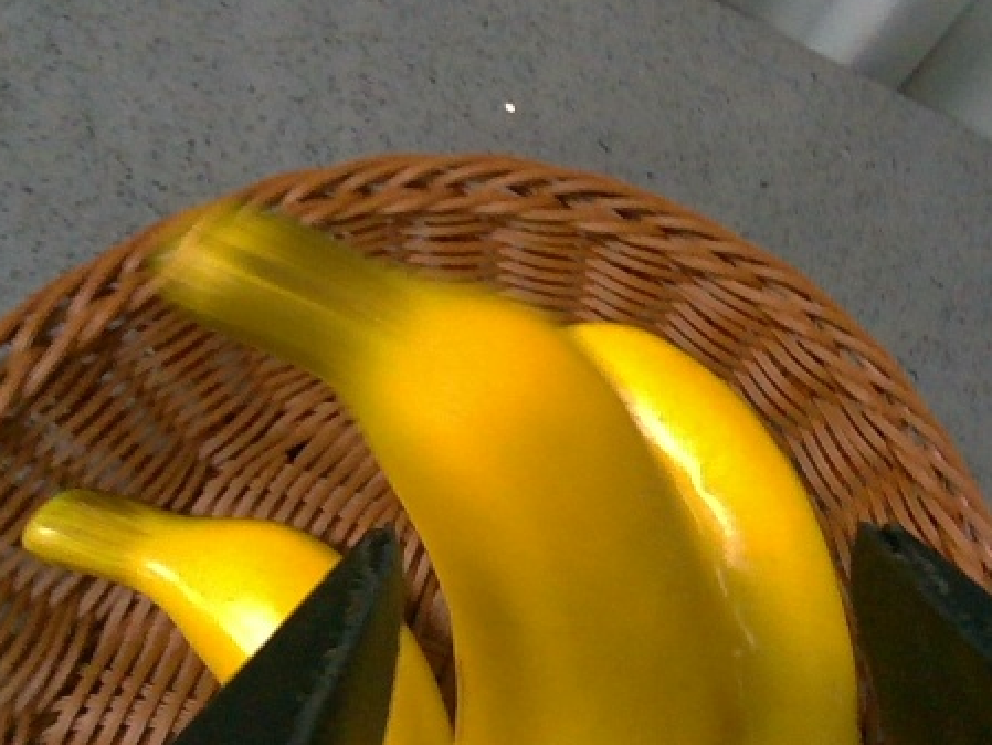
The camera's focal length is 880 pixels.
The basket at pixel x=1, y=686 lies to the gripper's left.
The banana at pixel x=226, y=580 lies roughly 11.8 centimeters from the fingertips.
Looking down the gripper's axis, the fingertips are behind the basket at pixel x=1, y=686 by 5.0 centimeters.
Measured in the wrist cam image, the basket at pixel x=1, y=686's vertical distance from the end effector's aim line is 8.8 centimeters down.
